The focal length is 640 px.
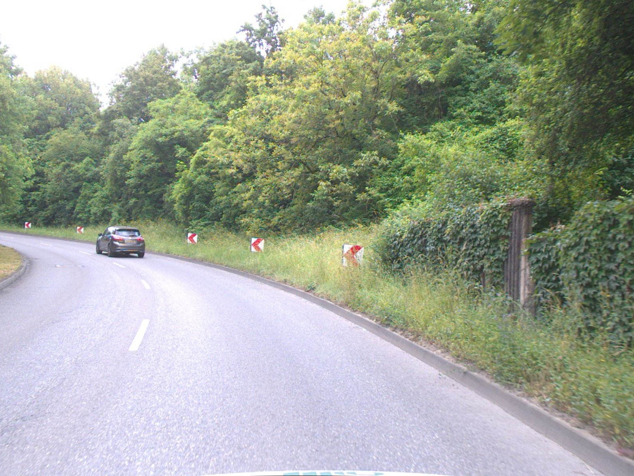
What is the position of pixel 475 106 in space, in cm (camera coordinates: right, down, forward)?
(575, -457, 2341)

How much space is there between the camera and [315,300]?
14710mm

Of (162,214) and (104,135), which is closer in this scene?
(162,214)

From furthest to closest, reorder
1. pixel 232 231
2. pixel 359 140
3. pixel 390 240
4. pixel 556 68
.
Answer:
pixel 232 231, pixel 359 140, pixel 390 240, pixel 556 68

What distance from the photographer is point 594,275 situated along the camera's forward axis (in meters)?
6.96

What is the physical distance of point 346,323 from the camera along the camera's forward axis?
1118 cm

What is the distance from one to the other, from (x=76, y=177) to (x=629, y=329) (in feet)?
184

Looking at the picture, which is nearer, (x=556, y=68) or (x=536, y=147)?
(x=556, y=68)

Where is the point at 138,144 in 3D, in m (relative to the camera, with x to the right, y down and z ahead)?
(-12.39, -6.20, 44.19)

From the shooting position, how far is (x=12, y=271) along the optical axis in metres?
19.4

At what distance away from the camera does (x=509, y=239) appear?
9193 mm

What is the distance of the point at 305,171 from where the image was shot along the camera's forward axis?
1201 inches

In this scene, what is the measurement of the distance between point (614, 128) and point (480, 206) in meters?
2.14

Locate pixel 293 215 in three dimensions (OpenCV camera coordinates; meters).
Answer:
(-1.10, -0.99, 29.33)

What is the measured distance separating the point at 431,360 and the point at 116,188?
154ft

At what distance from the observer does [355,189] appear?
23575 millimetres

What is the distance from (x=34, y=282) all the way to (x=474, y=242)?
13445mm

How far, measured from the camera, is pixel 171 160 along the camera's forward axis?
46.7m

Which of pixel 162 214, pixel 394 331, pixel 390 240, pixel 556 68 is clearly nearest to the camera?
pixel 556 68

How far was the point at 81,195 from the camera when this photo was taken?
54.3 m

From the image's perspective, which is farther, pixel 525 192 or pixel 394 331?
pixel 525 192

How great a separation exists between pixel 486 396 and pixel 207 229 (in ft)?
103

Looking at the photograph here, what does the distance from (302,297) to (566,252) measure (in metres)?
8.93
